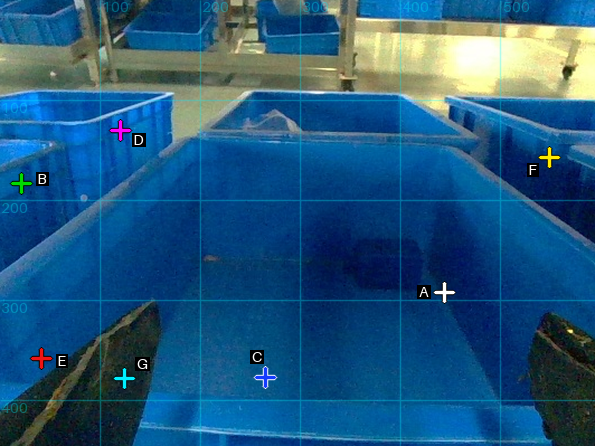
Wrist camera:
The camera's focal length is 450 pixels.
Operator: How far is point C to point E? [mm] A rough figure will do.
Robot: 204
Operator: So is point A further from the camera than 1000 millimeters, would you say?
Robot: no
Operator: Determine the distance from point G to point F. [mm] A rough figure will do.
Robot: 602
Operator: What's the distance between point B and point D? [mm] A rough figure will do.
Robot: 302
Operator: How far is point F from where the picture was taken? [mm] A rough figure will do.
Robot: 562
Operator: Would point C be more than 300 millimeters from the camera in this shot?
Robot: yes
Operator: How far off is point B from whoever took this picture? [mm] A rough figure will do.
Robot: 435
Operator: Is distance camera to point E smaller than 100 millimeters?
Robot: no
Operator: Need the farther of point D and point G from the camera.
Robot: point D
